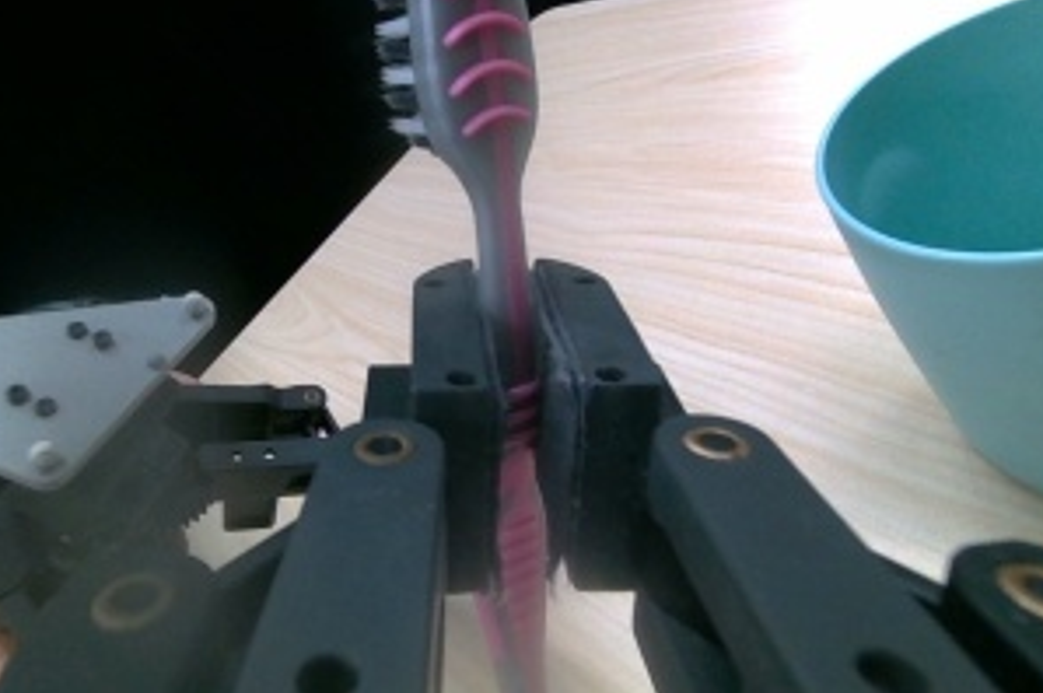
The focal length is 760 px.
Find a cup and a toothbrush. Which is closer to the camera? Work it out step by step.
Cup: at (995, 166), depth ≈ 20.3 cm
Toothbrush: at (456, 50), depth ≈ 8.4 cm
Comparison: 8.4 < 20.3
Closer to the camera: toothbrush
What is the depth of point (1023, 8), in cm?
18.1
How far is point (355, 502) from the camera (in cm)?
6.4
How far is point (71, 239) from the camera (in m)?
1.182
